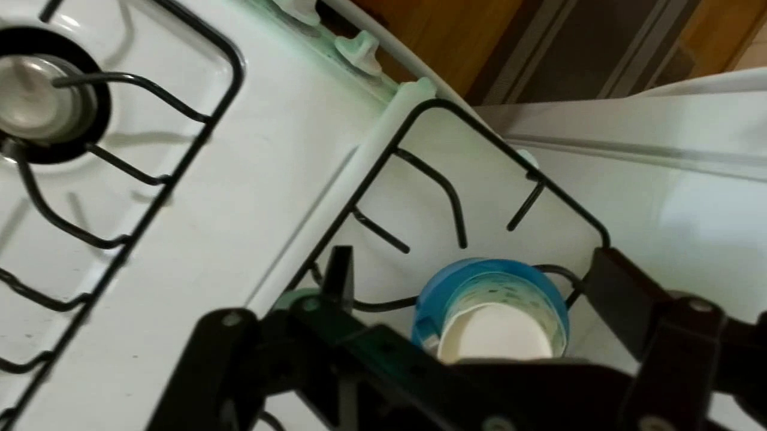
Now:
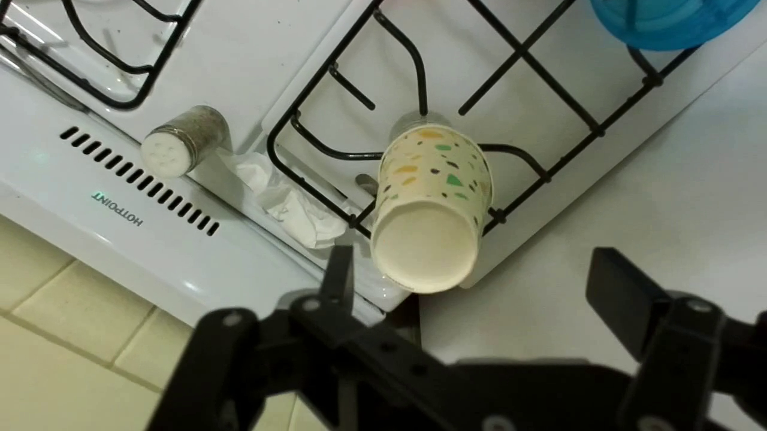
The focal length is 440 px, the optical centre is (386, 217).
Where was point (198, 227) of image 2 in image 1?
out of view
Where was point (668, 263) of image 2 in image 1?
out of view
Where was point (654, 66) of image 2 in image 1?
hidden
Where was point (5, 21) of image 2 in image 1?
out of view
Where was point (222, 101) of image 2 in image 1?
out of view
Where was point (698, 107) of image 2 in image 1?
hidden
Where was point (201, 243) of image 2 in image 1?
out of view
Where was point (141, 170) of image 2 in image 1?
out of view
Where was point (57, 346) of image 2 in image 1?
out of view
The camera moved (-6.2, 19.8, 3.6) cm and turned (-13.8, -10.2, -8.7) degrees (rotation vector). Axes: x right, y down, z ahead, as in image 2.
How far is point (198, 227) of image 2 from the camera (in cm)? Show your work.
Same point in image 1: out of view, so can't triangulate
Depth ≈ 44.1 cm
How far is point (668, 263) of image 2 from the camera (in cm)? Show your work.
Same point in image 1: out of view, so can't triangulate
Depth ≈ 34.1 cm
